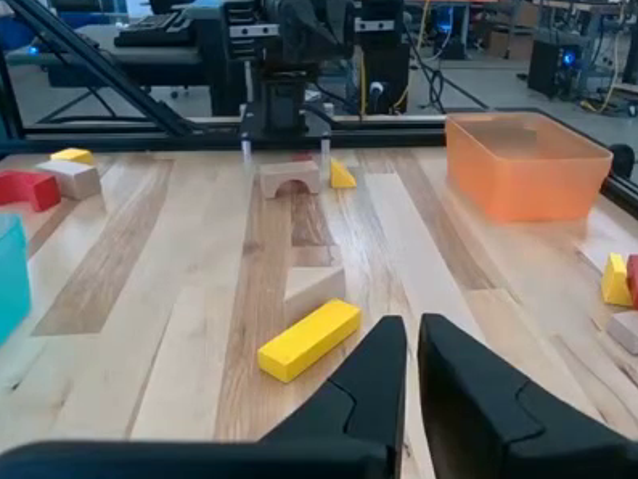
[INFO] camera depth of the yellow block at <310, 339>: 33.2 centimeters
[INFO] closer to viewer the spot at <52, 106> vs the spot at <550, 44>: the spot at <52, 106>
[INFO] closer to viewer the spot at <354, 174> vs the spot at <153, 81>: the spot at <354, 174>
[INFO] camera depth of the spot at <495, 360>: 8.0 centimeters
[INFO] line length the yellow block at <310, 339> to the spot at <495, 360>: 25.8 centimeters
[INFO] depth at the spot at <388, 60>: 61.4 centimeters
